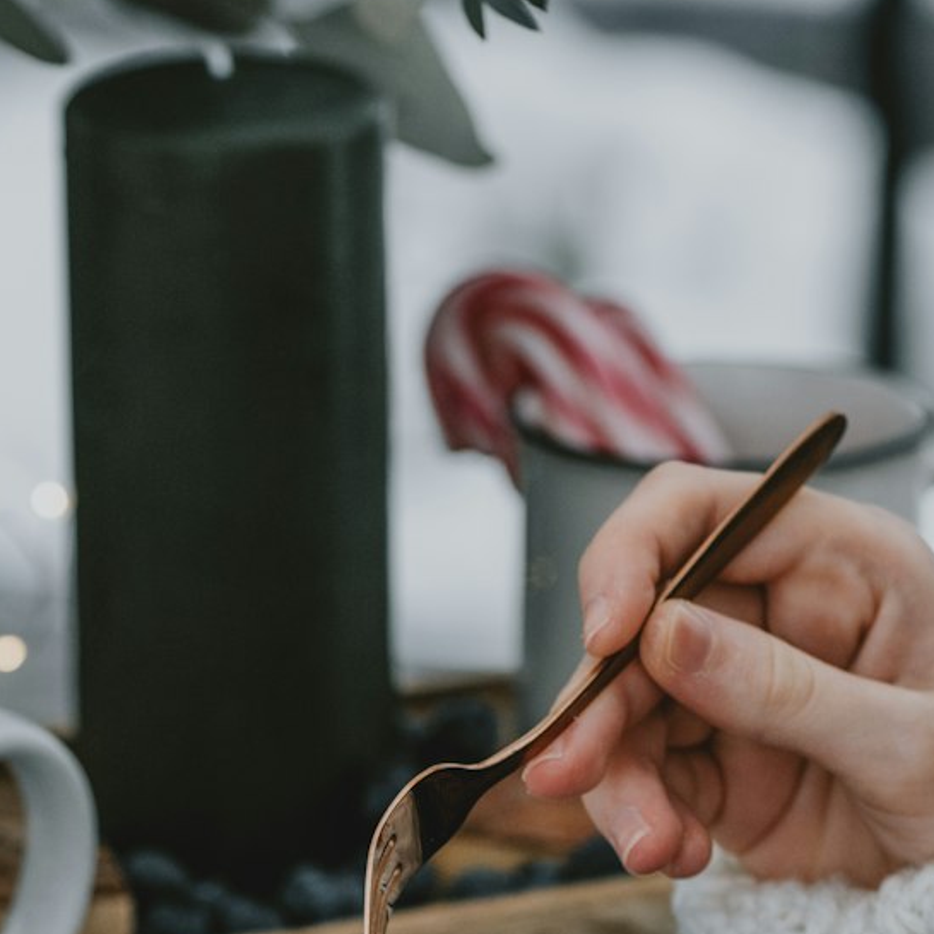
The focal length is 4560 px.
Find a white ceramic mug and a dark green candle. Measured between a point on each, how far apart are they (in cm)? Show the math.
White ceramic mug: at (753, 435), depth ≈ 101.6 cm
Dark green candle: at (228, 461), depth ≈ 95.8 cm
Difference across the image ≈ 11.6 cm
Depth difference = 101.6 − 95.8 = 5.8 cm
Total distance = √(difference across the image² + depth difference²) = √(11.6² + 5.8²) = 13.0 cm
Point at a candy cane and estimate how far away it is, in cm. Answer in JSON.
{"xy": [558, 375], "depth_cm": 98.9}
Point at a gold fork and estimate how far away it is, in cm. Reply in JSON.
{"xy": [471, 780], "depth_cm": 81.8}
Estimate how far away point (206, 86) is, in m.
0.966
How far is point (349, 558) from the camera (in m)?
0.974
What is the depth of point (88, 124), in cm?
95.5
